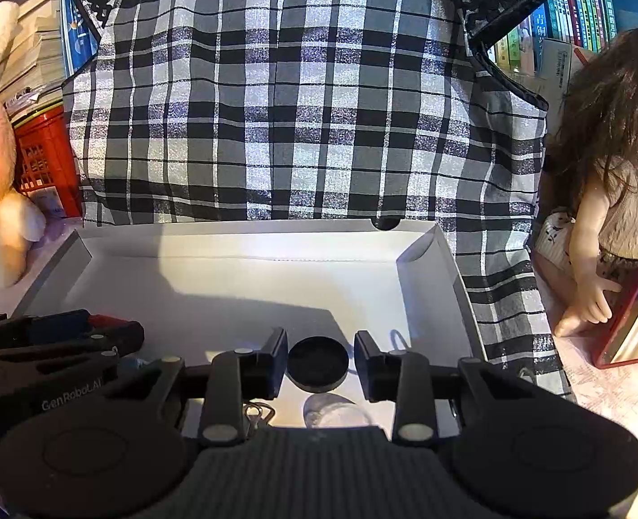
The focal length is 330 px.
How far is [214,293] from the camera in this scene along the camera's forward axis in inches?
8.75

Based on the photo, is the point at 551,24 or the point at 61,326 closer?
the point at 61,326

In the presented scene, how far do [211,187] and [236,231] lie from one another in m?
0.038

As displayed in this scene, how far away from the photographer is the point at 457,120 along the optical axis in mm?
213

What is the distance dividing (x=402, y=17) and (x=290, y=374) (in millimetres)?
241

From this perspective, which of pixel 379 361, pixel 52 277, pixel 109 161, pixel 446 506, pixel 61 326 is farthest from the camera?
pixel 109 161

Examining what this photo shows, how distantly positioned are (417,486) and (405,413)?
0.022m

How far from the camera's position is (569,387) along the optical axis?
15.0cm

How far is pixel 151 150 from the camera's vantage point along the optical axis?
0.228 metres

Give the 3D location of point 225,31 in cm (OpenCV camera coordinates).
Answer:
(-6.8, -16.6, 19.7)

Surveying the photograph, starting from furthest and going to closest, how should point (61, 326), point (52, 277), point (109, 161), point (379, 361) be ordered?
point (109, 161), point (52, 277), point (61, 326), point (379, 361)

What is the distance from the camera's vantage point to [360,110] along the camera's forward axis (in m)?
0.216

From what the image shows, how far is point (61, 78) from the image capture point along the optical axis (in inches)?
9.25

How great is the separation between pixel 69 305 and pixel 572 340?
1.244 feet

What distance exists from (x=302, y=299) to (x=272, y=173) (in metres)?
0.092

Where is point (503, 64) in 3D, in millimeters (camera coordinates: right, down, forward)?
(182, -192, 254)

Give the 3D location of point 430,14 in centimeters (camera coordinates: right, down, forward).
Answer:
(7.8, -17.0, 17.8)

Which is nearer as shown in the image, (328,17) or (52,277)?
(328,17)

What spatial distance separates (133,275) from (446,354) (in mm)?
231

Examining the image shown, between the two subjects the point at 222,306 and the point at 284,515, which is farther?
the point at 222,306

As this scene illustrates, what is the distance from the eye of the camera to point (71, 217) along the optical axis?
31.7cm

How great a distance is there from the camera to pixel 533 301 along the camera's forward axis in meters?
0.195

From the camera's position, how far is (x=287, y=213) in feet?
0.796
